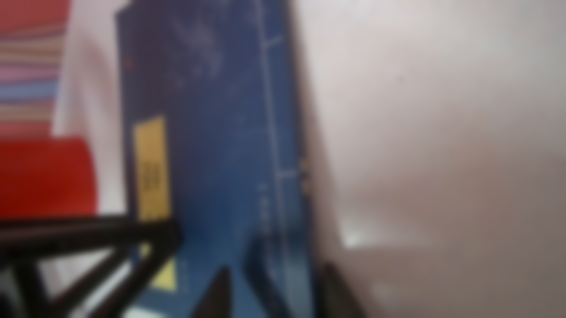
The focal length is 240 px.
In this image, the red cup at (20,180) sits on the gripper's left.
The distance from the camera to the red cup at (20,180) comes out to 7.5 inches.
